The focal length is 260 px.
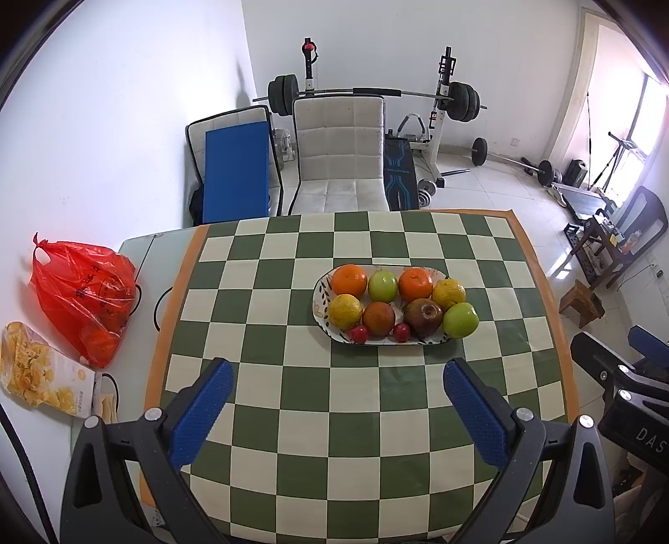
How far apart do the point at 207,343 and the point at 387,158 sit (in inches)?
67.36

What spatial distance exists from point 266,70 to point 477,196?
6.493ft

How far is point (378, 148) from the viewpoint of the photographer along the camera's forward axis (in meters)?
1.021

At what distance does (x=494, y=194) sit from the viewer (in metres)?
1.767

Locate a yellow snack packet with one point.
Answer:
(38, 373)

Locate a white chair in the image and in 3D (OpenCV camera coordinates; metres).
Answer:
[339, 159], at (0.011, -0.571, 1.078)

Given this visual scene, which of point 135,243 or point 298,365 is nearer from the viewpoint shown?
point 298,365

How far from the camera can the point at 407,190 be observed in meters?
1.527

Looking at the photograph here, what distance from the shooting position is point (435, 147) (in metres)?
1.795

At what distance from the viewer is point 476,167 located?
198.7cm

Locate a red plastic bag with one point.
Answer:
[84, 293]

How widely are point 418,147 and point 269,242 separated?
1969 millimetres

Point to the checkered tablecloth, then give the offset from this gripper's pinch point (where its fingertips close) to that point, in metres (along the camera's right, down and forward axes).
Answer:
[268, 318], offset (-0.125, 0.028, 0.325)

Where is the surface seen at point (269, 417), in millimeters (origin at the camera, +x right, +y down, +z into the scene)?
(-108, 212, 361)

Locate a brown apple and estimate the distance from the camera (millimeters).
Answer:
[423, 317], 380 millimeters

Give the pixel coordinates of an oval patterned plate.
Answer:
(324, 289)

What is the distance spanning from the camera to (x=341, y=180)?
1.146 meters

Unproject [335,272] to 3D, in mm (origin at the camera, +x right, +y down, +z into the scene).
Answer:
(-2, -22, 447)

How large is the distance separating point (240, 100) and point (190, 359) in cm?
178.3

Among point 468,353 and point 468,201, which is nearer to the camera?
point 468,353

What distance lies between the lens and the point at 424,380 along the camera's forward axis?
0.385 meters

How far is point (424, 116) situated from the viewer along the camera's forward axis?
1.747 m
